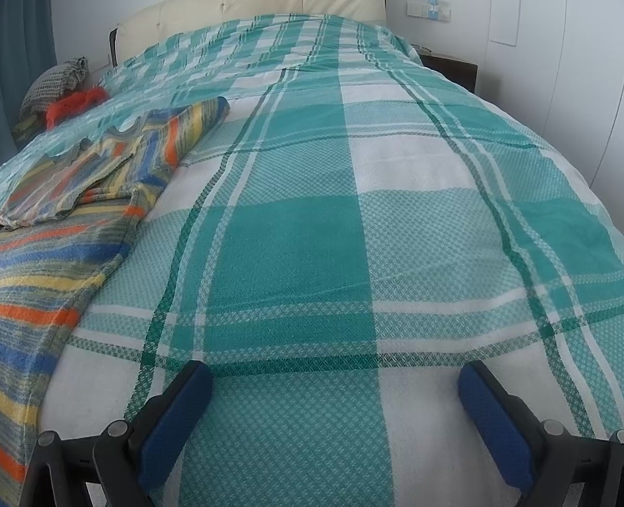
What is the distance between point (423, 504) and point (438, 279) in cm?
8.7

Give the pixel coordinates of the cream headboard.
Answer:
(257,0)

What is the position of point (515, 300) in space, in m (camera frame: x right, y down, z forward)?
(0.084, 0.018, 0.103)

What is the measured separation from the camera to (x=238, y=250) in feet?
0.459

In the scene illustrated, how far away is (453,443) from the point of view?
0.070 meters

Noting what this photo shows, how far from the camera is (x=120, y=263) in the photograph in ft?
0.478

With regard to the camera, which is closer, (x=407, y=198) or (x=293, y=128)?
(x=407, y=198)

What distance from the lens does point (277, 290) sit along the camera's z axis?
0.393ft

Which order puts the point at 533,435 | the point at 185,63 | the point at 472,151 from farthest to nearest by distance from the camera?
the point at 185,63 > the point at 472,151 > the point at 533,435

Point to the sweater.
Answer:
(29, 276)

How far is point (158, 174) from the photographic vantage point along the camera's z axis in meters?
0.209

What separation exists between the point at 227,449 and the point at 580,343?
139mm

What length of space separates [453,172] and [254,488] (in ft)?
0.634

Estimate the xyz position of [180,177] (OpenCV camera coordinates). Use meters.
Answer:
(-0.099, -0.058, 0.204)

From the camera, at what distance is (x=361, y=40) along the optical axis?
102.3 cm

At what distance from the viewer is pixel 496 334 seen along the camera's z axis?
0.094 metres

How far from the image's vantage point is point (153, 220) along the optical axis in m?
0.168

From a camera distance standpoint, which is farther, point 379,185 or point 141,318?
point 379,185

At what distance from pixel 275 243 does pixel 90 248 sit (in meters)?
0.122
